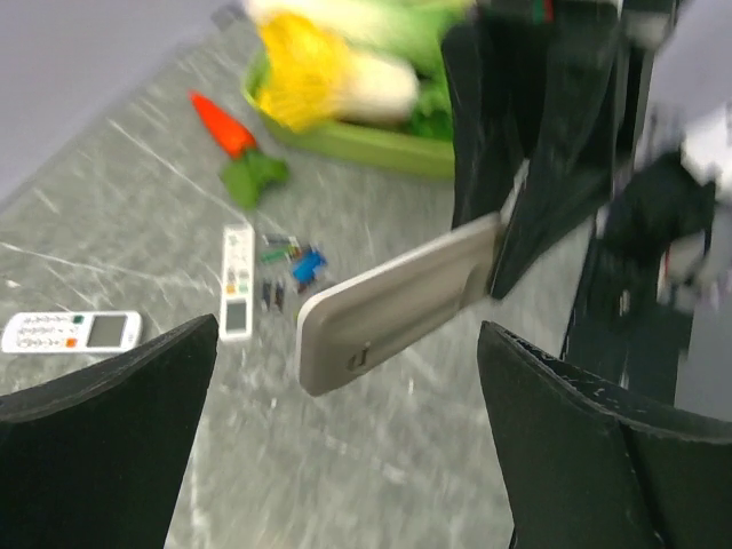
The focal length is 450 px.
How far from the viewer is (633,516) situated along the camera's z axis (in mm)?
66

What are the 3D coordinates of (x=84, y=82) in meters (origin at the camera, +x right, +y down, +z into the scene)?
(-0.410, -0.285, 0.647)

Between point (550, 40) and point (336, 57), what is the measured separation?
1.258ft

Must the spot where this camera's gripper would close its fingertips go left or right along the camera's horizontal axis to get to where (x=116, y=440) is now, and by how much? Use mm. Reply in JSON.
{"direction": "left", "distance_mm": 44}

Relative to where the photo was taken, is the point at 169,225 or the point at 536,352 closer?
the point at 536,352

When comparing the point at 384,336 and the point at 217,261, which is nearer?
the point at 384,336

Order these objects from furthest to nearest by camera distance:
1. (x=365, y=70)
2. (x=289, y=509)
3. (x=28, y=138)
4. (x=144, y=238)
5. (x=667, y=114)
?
(x=667, y=114)
(x=28, y=138)
(x=144, y=238)
(x=365, y=70)
(x=289, y=509)

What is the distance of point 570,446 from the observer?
3.27 inches

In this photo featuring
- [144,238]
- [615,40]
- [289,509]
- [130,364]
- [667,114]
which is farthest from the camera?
[667,114]

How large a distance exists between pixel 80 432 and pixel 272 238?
0.490 m

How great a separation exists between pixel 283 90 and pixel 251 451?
376 millimetres

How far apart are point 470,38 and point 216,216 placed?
46.9cm

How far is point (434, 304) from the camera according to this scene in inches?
7.60

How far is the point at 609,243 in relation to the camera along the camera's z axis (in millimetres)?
536

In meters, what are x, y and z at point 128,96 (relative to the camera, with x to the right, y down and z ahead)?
(-0.375, -0.288, 0.706)

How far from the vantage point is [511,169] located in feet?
0.754

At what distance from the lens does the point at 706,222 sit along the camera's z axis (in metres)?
0.424

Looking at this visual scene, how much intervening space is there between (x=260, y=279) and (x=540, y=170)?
398mm

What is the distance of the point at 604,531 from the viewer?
0.074 m

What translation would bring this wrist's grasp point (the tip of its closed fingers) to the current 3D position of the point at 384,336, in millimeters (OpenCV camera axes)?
(14, 6, 32)

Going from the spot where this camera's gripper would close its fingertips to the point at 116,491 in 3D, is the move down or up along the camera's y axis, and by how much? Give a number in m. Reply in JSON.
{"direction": "down", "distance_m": 0.026}

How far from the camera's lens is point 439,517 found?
405 mm

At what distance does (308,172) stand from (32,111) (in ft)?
1.238

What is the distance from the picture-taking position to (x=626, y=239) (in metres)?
0.513

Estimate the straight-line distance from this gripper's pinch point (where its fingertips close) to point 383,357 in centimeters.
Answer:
4.4

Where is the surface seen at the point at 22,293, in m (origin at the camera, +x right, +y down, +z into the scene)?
(-0.404, 0.019, 0.522)

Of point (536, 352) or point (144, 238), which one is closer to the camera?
point (536, 352)
